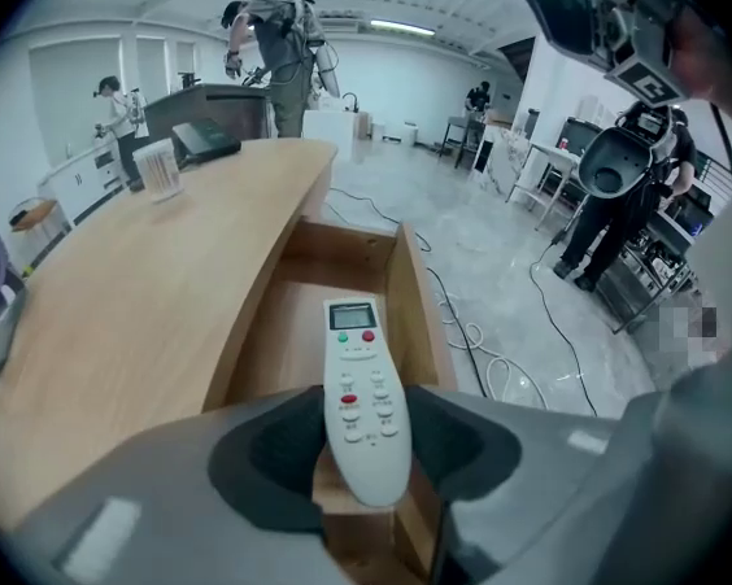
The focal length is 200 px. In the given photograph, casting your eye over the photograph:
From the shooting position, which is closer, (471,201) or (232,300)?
(232,300)

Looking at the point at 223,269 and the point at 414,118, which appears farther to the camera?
the point at 414,118

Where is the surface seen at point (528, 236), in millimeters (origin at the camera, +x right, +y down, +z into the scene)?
(1394, -474, 1359)

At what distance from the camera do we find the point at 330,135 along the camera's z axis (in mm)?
1879

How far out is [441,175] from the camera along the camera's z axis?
2.17 m

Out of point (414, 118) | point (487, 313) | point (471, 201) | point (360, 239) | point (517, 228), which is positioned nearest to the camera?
point (360, 239)

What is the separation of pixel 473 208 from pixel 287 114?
5.306 ft

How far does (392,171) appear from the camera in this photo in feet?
6.42

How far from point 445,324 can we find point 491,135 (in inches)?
105.14

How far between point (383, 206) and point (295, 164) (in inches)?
41.54

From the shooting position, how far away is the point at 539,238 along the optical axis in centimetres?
140.7

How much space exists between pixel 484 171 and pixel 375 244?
270.9 centimetres

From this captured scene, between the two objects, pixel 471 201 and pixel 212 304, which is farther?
pixel 471 201

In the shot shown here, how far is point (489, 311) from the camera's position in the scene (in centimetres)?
72.1

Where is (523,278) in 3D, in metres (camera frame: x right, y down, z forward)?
(0.885, -0.078, 0.927)

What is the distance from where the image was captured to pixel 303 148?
39.7 centimetres

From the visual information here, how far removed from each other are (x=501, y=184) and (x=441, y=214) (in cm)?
155.0

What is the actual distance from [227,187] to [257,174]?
0.185ft

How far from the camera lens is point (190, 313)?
0.271 feet

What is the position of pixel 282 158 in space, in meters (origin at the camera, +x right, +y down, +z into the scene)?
(-0.158, -0.254, 0.309)

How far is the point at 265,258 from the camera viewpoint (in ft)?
0.38

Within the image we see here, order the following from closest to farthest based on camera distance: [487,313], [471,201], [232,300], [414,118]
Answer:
[232,300], [487,313], [471,201], [414,118]

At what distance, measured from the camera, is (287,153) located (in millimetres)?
348
